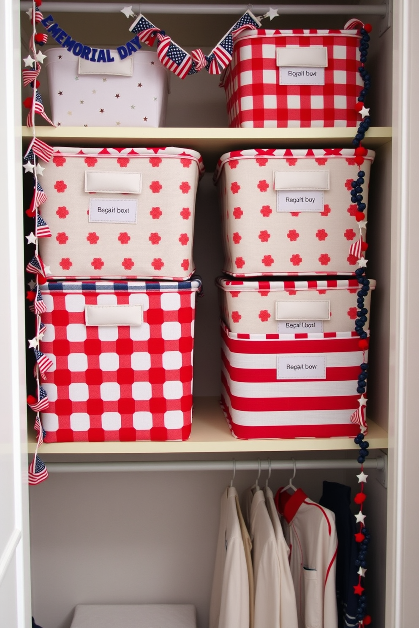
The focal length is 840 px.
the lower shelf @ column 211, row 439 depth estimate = 73.6 inches
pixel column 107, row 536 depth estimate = 89.9 inches
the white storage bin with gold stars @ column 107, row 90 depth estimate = 72.4 inches
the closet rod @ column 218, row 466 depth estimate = 77.3 inches
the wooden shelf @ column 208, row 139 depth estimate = 71.8 inches
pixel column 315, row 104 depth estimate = 73.5 inches
